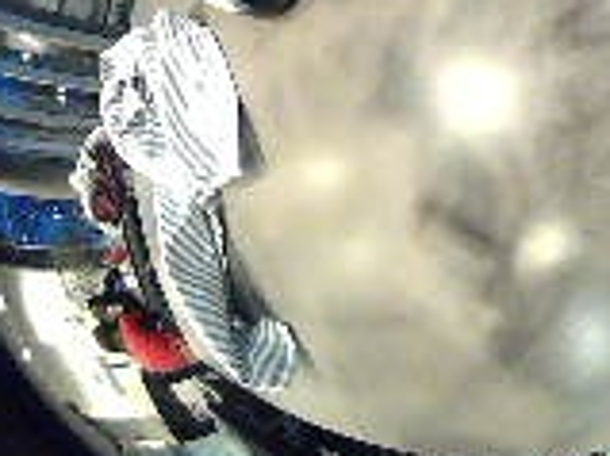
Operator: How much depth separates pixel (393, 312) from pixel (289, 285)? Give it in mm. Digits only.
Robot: 77
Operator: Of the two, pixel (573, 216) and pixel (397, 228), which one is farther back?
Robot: pixel (397, 228)
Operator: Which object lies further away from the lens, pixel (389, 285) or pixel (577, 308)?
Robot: pixel (389, 285)
